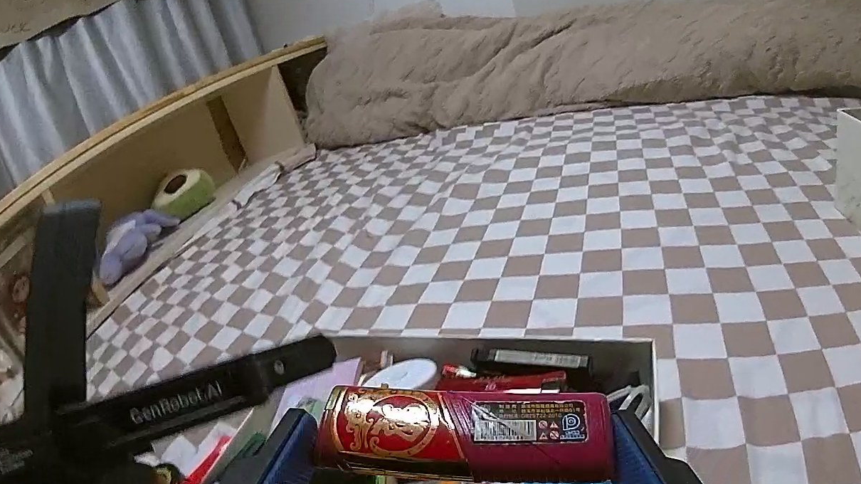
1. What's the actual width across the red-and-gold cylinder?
0.9 inches
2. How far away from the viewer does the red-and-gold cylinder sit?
4.1 inches
